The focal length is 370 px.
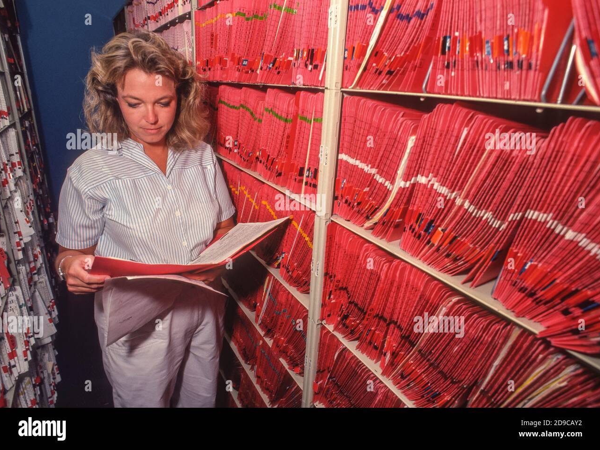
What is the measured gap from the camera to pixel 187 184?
150cm

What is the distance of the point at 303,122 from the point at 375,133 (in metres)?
0.35

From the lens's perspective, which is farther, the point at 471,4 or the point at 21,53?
the point at 21,53

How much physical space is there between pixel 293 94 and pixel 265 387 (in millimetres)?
1396

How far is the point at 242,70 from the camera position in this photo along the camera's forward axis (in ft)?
5.51

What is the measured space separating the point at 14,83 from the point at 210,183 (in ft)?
7.83

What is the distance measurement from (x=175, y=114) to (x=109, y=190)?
1.39 ft

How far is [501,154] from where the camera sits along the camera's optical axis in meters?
0.77

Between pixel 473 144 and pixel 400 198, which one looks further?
pixel 400 198

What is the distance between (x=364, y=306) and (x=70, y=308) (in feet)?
10.2

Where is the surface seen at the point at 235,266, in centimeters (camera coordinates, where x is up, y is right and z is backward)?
(-22, -35, -201)

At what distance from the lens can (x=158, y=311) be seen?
4.42 feet

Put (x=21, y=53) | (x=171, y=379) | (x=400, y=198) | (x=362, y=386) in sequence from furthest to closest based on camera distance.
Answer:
(x=21, y=53), (x=171, y=379), (x=362, y=386), (x=400, y=198)

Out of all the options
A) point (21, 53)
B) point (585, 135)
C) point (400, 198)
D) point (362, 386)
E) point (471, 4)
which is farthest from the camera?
point (21, 53)

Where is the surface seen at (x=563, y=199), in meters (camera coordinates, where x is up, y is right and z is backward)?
(0.05, 0.49, -0.68)

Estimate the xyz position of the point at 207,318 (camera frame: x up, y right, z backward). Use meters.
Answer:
(-0.42, -0.41, -1.63)

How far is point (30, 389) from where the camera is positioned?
2036mm

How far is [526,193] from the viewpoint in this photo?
0.75 m

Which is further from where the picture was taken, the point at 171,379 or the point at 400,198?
the point at 171,379

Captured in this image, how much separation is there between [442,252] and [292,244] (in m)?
0.69

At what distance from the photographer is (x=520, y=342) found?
2.61 ft

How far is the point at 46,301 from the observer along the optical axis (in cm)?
272

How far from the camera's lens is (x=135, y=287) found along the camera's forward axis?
1.21 metres
